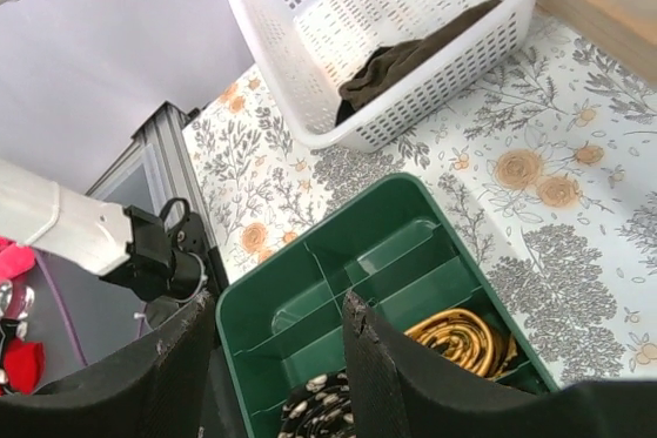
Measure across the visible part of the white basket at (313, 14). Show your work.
Physical span: about 26.2 cm
Edges: (253, 54), (507, 54)
Apparent span = 507 - 253 = 254 px
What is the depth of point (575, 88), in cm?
41.2
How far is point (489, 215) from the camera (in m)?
0.422
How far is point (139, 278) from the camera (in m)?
0.502
